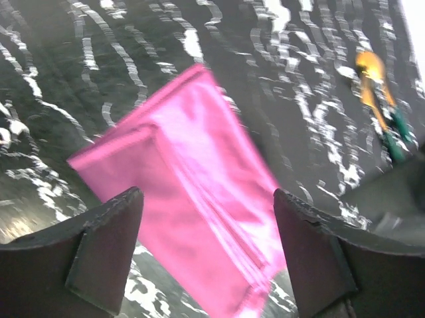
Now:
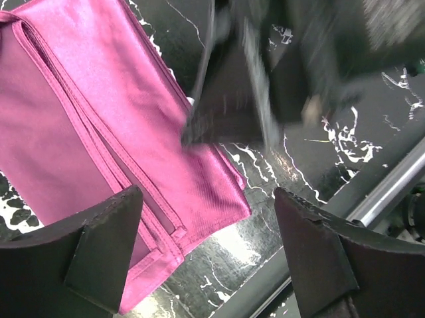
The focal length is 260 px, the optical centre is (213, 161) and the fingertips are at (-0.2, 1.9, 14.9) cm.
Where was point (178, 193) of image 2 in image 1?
[264, 240]
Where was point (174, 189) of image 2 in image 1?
[261, 238]
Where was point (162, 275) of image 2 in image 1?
[260, 302]
